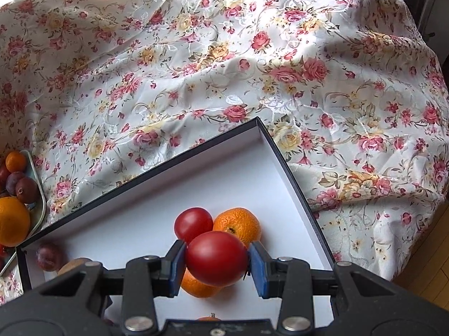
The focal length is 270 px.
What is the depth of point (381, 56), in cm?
22.8
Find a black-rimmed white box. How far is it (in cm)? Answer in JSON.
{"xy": [239, 168], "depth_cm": 26.1}
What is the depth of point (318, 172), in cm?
23.3
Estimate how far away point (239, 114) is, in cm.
27.1
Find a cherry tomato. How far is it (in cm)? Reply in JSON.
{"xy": [216, 257], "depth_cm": 12.0}
